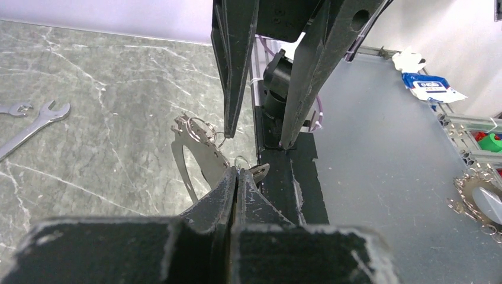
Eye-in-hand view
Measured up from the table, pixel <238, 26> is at 35 cm.
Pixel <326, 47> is 35 cm above the table.
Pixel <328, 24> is 35 cm above the table.
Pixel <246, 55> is 34 cm above the table.
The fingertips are 28 cm off the table.
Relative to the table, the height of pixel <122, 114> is 0 cm.
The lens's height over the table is 41 cm.
